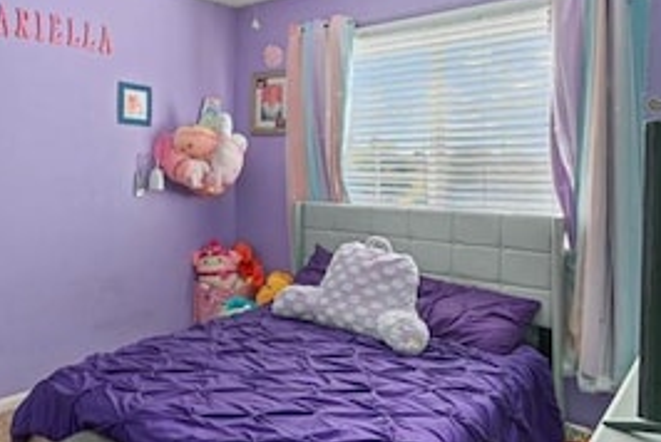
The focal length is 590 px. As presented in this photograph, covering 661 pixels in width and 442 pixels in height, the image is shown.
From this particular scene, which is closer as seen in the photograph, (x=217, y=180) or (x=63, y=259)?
(x=63, y=259)

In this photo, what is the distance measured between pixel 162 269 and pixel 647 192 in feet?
9.67

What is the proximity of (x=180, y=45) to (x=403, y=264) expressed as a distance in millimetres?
1918

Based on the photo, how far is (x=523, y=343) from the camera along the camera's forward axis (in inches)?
110

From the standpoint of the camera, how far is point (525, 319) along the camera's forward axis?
2762 millimetres

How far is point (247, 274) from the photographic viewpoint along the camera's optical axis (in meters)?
3.76

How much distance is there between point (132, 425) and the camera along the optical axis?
165 centimetres

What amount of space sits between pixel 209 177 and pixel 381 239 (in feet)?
3.69

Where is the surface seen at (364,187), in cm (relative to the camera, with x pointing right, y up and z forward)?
(14, 21, 352)

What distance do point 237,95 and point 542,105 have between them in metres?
1.87

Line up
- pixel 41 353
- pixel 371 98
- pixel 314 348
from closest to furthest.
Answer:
pixel 314 348, pixel 41 353, pixel 371 98

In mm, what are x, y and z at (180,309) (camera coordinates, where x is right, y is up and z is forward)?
(-998, -560, 3693)

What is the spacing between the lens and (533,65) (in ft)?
9.85

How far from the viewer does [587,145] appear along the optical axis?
2.79 metres

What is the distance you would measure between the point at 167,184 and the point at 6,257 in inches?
44.1

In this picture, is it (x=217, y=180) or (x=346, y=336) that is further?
(x=217, y=180)

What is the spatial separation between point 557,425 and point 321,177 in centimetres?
165

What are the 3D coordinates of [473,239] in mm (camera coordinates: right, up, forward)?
(620, -72, 3054)

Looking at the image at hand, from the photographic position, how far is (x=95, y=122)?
9.87ft

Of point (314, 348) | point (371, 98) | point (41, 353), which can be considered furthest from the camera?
point (371, 98)

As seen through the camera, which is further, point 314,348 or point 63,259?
point 63,259

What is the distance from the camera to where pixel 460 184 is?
3.23 metres

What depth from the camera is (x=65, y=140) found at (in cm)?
285
